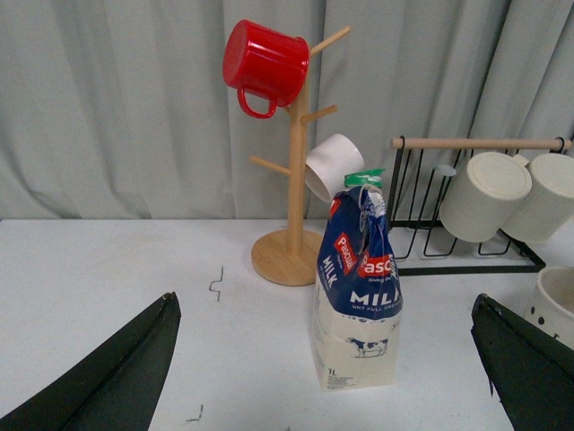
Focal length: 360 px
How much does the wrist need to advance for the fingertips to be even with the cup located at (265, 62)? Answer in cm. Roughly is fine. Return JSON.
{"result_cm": 30}
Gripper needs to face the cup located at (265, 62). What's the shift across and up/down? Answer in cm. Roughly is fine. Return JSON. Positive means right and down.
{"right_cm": -3, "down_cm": -3}
